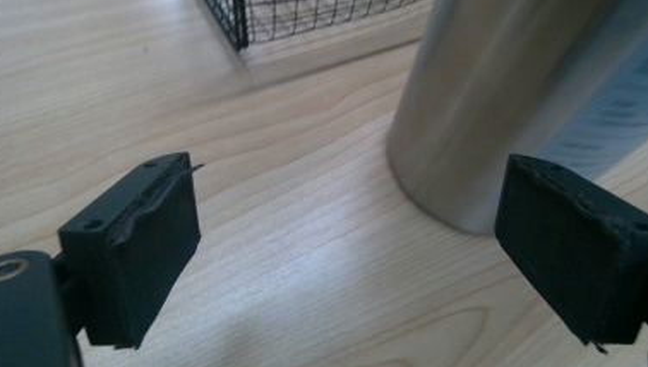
Measure how far pixel (x=371, y=321) and the tumbler at (x=511, y=84) are from each other.
=> around 9.7cm
The tumbler at (x=511, y=84) and pixel (x=283, y=354): which one is nearer to the camera?
=> the tumbler at (x=511, y=84)
Please report the distance between the lens and pixel (x=510, y=139).
=> around 11.8cm
Can you tell if pixel (x=510, y=21) is closer to the camera than pixel (x=585, y=300)?
=> no
Does pixel (x=371, y=321) lie beyond 30cm of the camera?
=> no
Depth estimate for pixel (x=31, y=194), please.
=> around 16.1cm
Estimate the real-world distance between pixel (x=31, y=194) and pixel (x=585, y=300).
=> around 20.1cm
Along the viewing direction, how far away is pixel (x=537, y=35)?
=> around 9.3cm
